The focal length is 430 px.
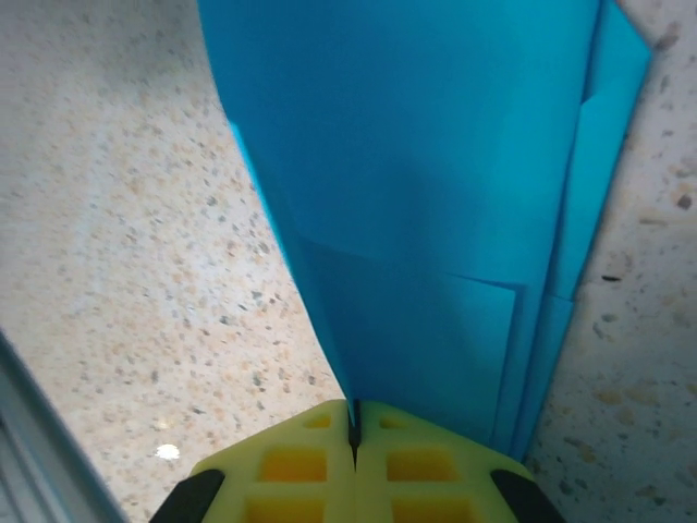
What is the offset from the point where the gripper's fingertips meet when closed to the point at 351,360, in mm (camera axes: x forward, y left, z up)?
(6, 1, 13)

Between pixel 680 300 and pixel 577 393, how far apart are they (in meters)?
0.023

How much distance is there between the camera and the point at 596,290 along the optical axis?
0.250 ft

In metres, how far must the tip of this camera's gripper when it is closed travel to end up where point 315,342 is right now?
0.028

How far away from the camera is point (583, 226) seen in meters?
0.076

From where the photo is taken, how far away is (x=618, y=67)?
7.3cm

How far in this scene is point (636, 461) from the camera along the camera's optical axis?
2.84 inches

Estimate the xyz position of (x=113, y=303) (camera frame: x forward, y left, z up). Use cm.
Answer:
(18.4, 10.2, -1.6)

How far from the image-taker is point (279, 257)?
0.124m

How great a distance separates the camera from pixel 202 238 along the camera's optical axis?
14.6cm

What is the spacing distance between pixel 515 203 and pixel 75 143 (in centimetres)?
21.7

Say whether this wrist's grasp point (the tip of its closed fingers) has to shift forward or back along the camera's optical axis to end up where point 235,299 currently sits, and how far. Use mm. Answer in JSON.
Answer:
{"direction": "forward", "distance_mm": 42}

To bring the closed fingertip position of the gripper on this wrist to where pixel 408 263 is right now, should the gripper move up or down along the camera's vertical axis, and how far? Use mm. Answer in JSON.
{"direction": "up", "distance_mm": 35}

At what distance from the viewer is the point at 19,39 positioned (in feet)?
0.860

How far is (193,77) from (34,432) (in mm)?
222

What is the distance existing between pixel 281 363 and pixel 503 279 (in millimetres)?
68

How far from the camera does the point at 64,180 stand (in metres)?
0.218

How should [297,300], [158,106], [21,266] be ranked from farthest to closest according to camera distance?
[21,266] → [158,106] → [297,300]

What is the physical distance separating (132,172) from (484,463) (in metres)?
0.172

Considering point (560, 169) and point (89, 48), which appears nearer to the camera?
point (560, 169)

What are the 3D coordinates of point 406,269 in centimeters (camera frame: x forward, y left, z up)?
(9.4, -1.2, -0.1)

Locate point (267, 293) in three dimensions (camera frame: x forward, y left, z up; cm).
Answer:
(12.7, 2.5, -0.8)

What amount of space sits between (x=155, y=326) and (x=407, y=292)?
0.113m

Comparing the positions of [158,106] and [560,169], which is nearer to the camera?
[560,169]

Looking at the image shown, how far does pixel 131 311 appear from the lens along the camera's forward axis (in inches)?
6.87

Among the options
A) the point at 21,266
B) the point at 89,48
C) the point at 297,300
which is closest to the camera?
the point at 297,300

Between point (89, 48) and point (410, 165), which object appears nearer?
point (410, 165)
